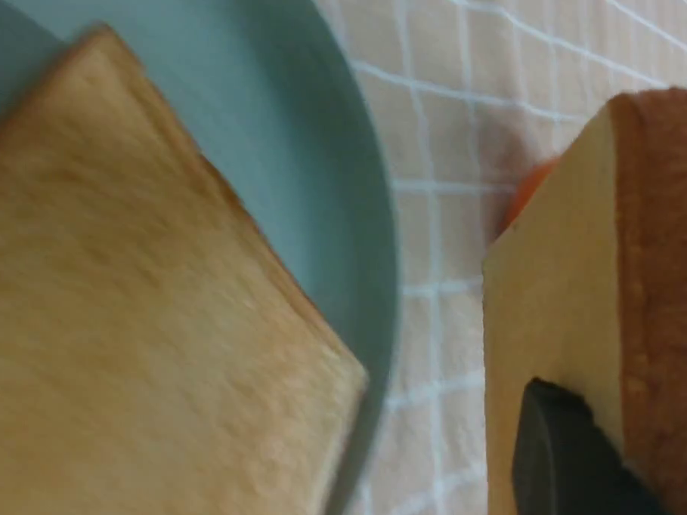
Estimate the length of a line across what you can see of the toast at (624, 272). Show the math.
True size ~ 5.1 cm
Endpoints: (618, 95), (632, 468)
Size in pixels = sqrt((632 - 618)**2 + (468 - 95)**2) = 373 px
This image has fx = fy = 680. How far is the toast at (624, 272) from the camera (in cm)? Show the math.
Distance = focal length * true size / size in pixels = 680 * 5.1 / 373 = 9.3 cm
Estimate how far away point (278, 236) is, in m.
0.217
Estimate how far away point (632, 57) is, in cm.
48.1
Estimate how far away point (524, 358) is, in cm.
13.4
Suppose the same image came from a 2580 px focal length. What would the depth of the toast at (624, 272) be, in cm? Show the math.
Distance = focal length * true size / size in pixels = 2580 * 5.1 / 373 = 35.3 cm
